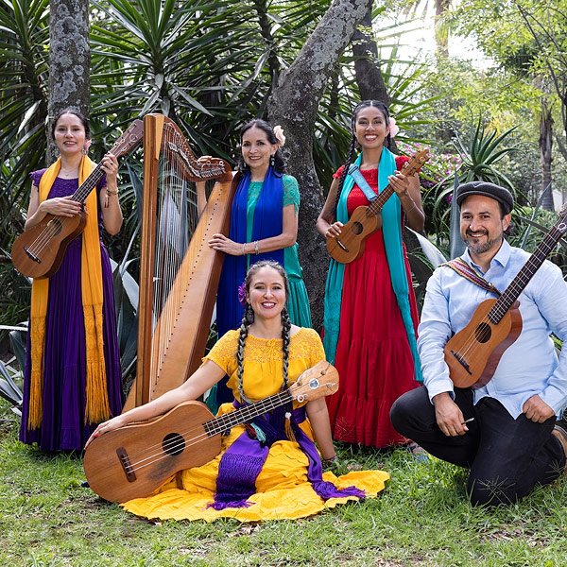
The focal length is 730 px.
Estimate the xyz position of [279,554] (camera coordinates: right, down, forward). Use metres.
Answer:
(-0.02, 0.99, 2.67)

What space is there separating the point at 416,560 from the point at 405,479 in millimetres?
746

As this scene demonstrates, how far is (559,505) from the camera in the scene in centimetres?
302

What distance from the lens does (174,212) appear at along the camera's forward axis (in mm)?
4008

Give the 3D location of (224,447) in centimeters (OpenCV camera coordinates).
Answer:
(-28, 77, 346)

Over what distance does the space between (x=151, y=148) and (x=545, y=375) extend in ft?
6.20

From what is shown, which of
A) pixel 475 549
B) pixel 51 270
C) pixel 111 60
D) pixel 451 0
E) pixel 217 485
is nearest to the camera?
pixel 475 549

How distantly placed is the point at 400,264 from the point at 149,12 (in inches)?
125

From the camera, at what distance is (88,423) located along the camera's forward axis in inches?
157

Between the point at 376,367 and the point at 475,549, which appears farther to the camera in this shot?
the point at 376,367

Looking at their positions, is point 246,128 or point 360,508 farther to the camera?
point 246,128

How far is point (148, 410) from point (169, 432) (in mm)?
132

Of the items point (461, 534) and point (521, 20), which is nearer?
point (461, 534)

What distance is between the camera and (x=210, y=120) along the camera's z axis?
6.30 metres

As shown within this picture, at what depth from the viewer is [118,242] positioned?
6.31 meters

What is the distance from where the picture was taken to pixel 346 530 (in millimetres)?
2896

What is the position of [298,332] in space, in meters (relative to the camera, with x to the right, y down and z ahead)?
(0.07, 0.24, 3.56)

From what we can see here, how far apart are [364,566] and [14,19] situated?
525 centimetres

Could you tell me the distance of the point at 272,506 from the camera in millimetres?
3109

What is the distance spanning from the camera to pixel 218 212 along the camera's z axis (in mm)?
4105

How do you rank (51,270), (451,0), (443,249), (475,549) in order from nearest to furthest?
(475,549) < (51,270) < (443,249) < (451,0)

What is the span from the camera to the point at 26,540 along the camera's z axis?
2.94 meters

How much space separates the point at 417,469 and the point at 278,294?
1058 mm
